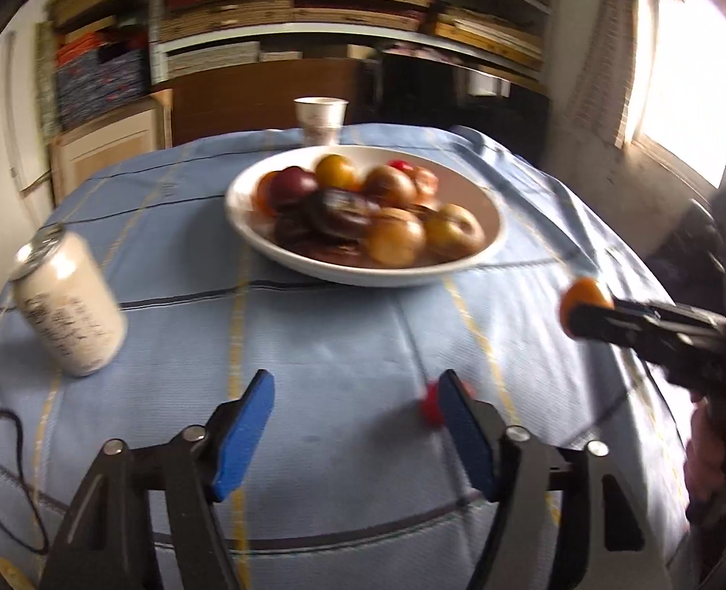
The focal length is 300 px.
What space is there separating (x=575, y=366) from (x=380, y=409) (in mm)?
157

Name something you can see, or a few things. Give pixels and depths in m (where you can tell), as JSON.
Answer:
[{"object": "blue striped cloth", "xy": [335, 330], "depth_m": 0.186}, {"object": "small red fruit", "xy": [430, 406]}]

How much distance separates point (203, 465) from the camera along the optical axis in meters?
0.061

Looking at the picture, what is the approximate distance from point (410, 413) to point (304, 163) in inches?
11.52

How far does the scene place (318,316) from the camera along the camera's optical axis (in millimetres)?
192

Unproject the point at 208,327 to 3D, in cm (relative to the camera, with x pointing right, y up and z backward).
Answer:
(-10.1, -2.1, -17.6)

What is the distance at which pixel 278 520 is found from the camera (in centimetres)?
10.4

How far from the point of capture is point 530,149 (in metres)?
1.259

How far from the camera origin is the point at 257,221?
9.62 inches

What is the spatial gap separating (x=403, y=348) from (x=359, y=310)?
40 millimetres

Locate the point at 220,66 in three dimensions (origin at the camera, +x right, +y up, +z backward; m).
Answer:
(-0.566, 0.928, -0.832)

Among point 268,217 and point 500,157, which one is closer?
point 268,217

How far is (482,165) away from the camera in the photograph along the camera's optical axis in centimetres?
44.4

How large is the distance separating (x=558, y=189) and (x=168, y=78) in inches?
54.41

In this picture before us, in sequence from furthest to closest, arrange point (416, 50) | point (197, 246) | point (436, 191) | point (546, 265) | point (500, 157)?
1. point (416, 50)
2. point (500, 157)
3. point (436, 191)
4. point (546, 265)
5. point (197, 246)

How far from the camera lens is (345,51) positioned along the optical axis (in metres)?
0.954

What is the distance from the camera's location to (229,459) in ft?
0.219

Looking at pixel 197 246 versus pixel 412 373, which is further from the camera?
pixel 197 246
